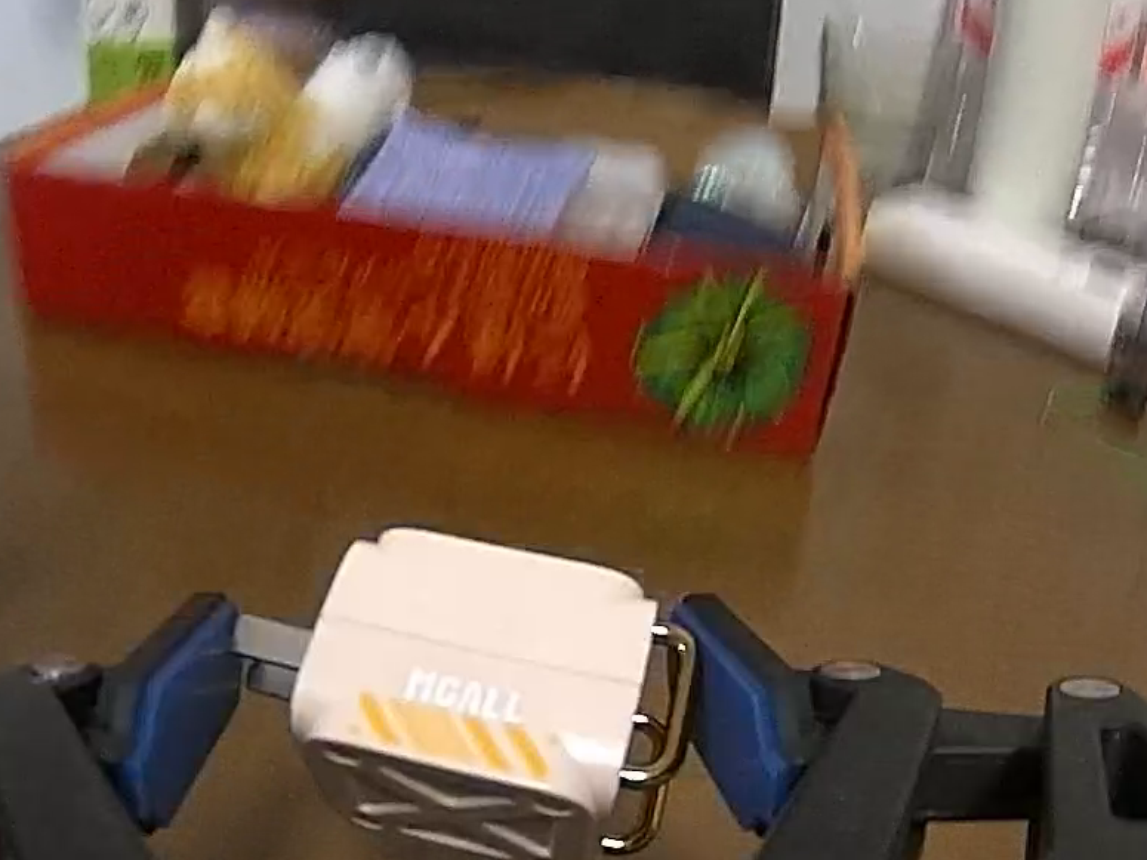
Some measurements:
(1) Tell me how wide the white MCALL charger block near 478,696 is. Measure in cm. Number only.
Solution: 3.8
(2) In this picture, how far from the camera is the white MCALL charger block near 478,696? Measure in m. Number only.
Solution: 0.116
